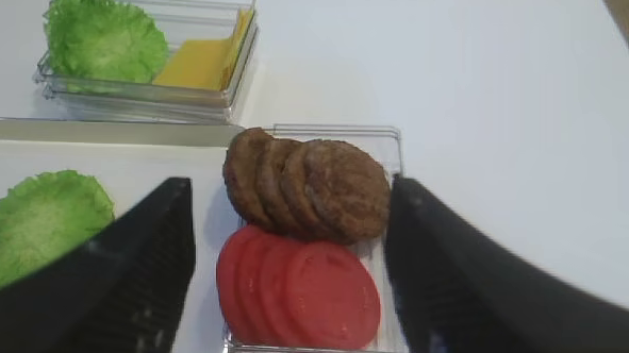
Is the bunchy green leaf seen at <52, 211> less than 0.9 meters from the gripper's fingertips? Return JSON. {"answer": true}
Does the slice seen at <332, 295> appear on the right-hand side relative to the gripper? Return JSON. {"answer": true}
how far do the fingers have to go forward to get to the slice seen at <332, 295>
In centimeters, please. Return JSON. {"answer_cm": 20.6}
